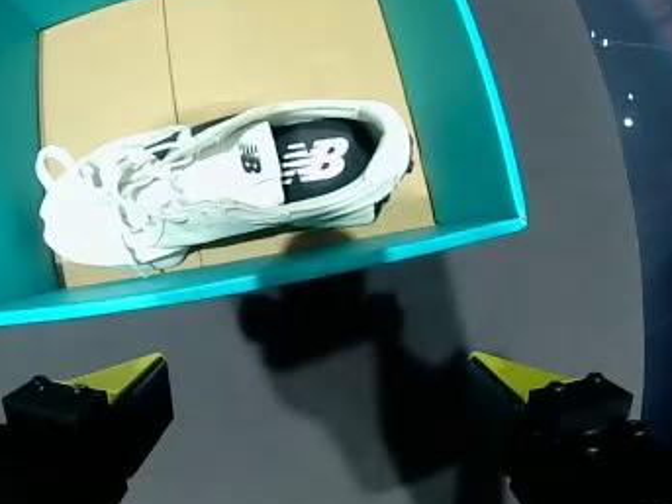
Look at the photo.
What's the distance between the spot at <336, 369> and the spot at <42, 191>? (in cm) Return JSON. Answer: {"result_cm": 32.0}
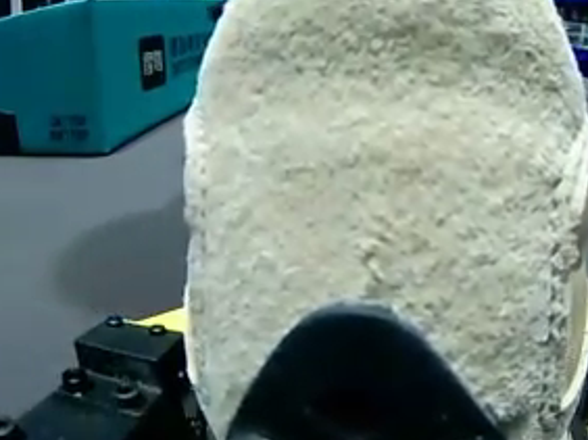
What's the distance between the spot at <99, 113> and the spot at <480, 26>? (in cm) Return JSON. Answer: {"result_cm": 38.2}
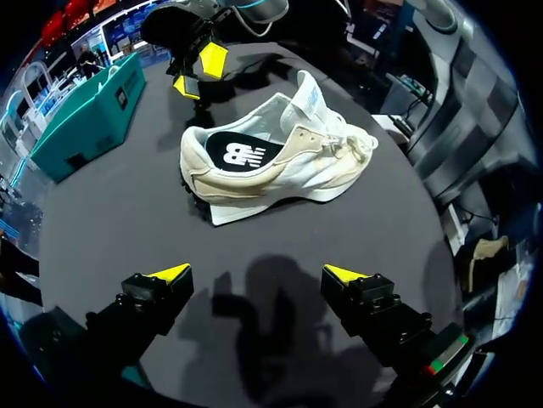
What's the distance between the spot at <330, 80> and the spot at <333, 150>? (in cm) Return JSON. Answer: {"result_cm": 43.1}
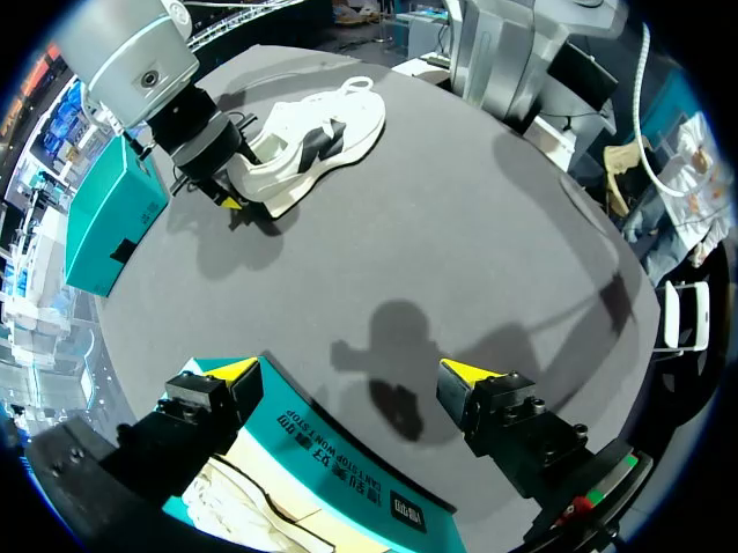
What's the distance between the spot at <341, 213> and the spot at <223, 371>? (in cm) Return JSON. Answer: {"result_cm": 29.1}
